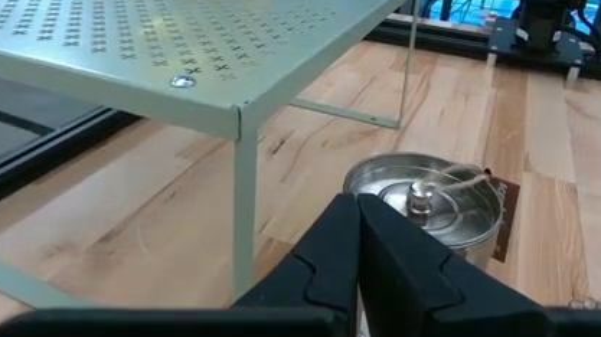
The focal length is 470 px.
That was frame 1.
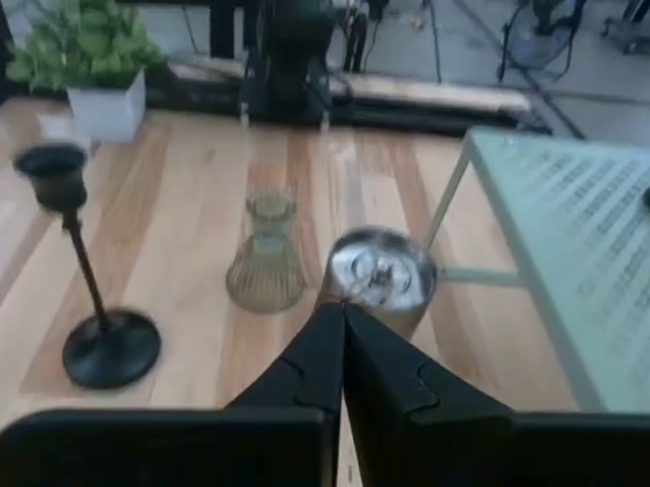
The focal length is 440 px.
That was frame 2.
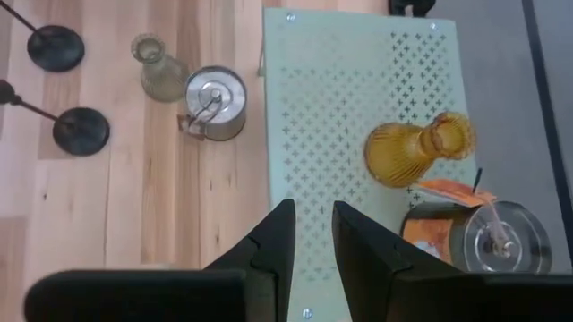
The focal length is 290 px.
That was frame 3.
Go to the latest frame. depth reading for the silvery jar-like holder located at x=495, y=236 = 21.4 cm
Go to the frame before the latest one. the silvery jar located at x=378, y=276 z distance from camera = 29.6 cm
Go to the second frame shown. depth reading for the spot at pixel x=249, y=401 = 6.0 cm
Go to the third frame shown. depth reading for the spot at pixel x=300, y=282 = 27.2 cm
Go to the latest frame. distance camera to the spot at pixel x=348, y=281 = 8.6 cm
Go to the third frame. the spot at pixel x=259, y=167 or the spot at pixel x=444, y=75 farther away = the spot at pixel x=259, y=167
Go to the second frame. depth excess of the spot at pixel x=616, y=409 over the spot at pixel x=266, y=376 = 10.3 cm
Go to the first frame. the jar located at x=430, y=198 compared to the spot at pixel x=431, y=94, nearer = the jar located at x=430, y=198
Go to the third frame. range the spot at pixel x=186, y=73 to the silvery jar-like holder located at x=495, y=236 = 41.6 cm
